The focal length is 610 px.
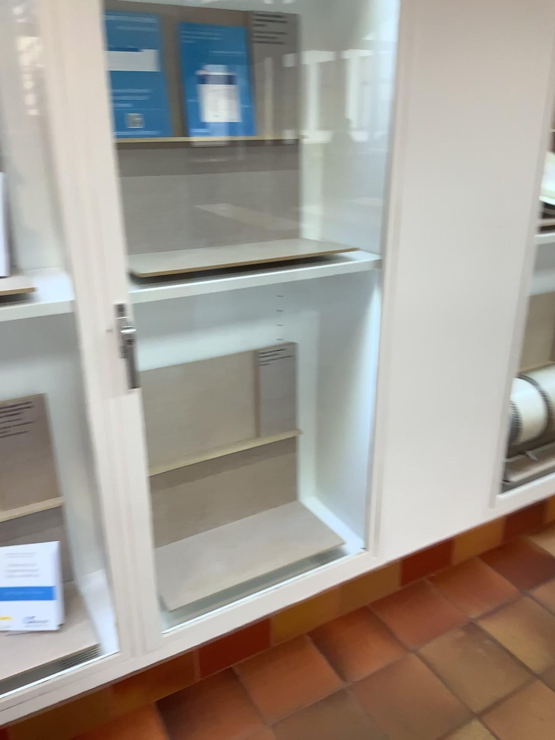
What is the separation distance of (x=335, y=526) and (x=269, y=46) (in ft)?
4.87

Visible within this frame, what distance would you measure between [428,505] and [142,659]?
105cm

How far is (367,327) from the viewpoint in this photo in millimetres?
1815

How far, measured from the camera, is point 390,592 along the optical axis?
208 cm

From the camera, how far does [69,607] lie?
1.71 meters

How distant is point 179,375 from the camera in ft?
6.17

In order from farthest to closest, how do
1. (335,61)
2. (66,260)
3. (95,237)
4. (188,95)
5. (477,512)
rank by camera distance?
(477,512) → (335,61) → (188,95) → (95,237) → (66,260)

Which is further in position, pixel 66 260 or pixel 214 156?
pixel 214 156

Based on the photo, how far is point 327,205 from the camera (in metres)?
1.87

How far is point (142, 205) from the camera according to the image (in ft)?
5.39

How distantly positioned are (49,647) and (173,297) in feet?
3.14

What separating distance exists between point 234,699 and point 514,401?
4.52 feet

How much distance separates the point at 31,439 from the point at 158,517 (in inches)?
19.1

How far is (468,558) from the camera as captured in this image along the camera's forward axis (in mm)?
2244

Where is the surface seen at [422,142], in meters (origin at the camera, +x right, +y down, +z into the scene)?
(0.39, -0.59, 1.64)

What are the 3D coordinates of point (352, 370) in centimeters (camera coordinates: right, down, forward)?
(25, 3, 203)

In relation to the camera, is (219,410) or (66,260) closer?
(66,260)

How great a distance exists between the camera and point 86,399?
1.46 metres

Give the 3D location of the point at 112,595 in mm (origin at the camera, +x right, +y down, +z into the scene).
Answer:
(-447, 638, 1677)

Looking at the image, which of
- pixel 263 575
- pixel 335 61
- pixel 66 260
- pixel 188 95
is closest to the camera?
pixel 66 260

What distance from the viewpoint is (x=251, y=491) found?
7.00 ft

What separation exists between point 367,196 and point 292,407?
2.50ft

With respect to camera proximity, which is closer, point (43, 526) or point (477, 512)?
point (43, 526)
